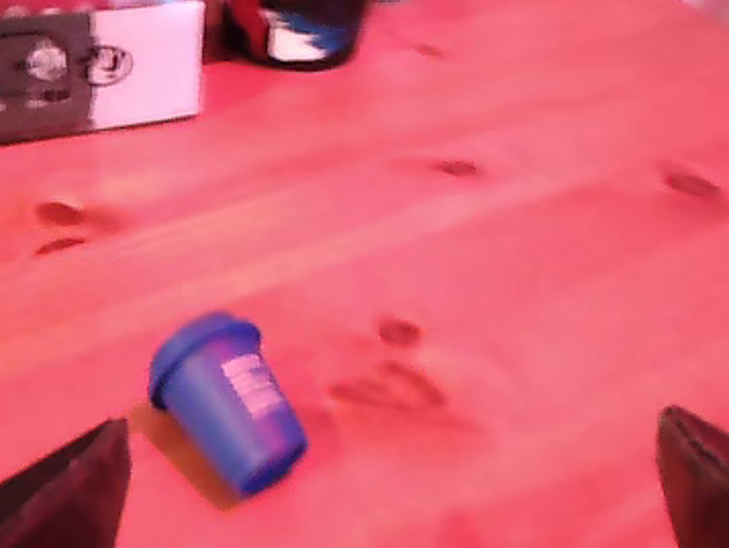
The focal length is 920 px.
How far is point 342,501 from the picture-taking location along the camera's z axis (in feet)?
0.866

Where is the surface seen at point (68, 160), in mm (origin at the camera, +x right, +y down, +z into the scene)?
(-115, -44, 356)

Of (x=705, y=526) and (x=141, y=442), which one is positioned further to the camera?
(x=141, y=442)

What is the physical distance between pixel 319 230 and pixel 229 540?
0.137 m

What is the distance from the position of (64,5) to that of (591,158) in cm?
23.7

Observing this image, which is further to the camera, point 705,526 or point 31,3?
point 31,3

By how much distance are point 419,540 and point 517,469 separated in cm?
4.2

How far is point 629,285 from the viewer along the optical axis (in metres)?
0.359

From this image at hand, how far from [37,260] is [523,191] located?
0.654 feet

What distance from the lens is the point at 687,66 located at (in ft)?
1.678

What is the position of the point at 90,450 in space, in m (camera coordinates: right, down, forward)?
(-0.034, 0.022, 0.117)

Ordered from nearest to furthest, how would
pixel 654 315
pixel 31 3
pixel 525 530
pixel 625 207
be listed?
pixel 525 530
pixel 31 3
pixel 654 315
pixel 625 207

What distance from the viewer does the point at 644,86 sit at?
0.486 m

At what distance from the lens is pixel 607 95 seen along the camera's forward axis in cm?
47.1

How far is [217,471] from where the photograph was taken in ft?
0.829

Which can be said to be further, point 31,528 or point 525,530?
point 525,530

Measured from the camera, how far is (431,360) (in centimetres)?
31.1

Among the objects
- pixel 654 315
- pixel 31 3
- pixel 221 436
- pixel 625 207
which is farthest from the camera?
pixel 625 207

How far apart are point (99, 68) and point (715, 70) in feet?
1.117

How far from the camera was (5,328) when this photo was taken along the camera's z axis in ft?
0.949

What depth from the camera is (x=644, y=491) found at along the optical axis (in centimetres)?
28.6

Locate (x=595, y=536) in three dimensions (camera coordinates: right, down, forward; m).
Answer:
(0.066, 0.075, 0.270)

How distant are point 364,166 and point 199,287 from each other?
0.104 meters
